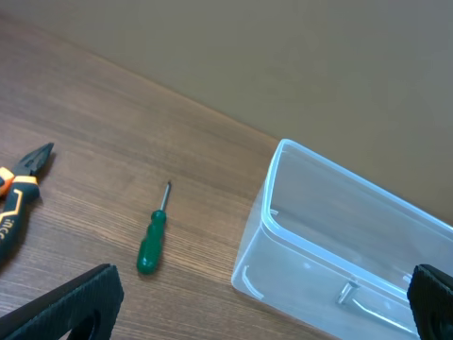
Input: sideways offset the screwdriver seen at (150, 249) vs gripper
[A] 104mm to the right
[B] 104mm to the left
Output: [B] 104mm to the left
Input: Please find the distance between the container seen at (337, 242) and the gripper's fingertips.
[A] 368mm
[B] 583mm
Output: [A] 368mm
Input: Quick check: fingertips to the pliers seen at (4, 182), along the approach axis, how far?
[A] 21mm
[B] 79mm
[C] 41mm
[D] 152mm
Output: [D] 152mm
Input: How much reach is still needed along the approach axis to get level with the screwdriver seen at (150, 249)?
[A] 141mm
[B] 285mm
Output: [A] 141mm
Input: How far left or right should I steer the arm to line up with the pliers seen at (4, 182)?
[A] 221mm to the right
[B] 221mm to the left
Output: [B] 221mm to the left
